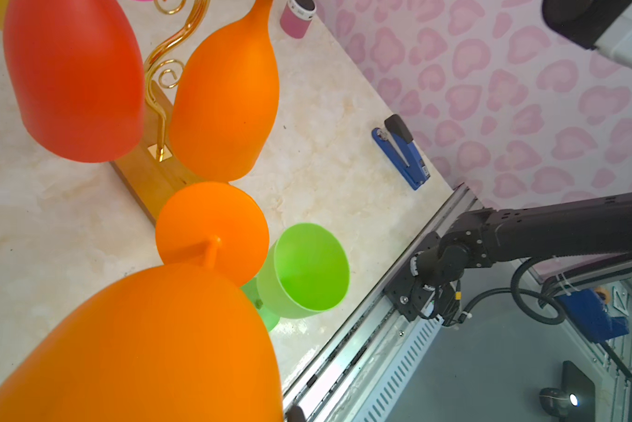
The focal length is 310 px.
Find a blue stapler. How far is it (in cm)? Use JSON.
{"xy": [406, 159], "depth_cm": 65.3}
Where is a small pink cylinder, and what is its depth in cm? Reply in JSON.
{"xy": [297, 15], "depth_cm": 64.7}
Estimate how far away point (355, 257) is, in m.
0.539
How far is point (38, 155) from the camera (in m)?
0.389
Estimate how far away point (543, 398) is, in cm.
58.2
